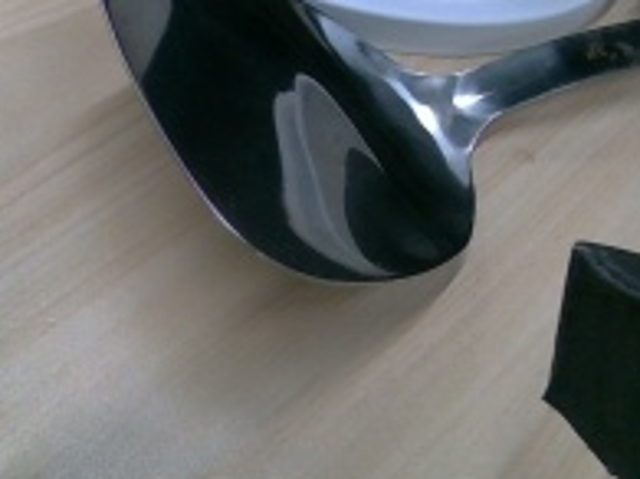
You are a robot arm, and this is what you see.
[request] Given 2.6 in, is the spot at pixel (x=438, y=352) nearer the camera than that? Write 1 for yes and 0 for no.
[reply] 0
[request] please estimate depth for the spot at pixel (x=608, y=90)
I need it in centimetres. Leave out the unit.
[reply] 23.7
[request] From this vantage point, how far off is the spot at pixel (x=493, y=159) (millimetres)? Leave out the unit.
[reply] 205
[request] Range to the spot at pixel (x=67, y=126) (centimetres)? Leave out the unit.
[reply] 17.1
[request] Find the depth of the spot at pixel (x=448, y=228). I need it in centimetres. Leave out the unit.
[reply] 17.5
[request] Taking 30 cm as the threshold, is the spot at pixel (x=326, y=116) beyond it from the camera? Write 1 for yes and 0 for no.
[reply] 0
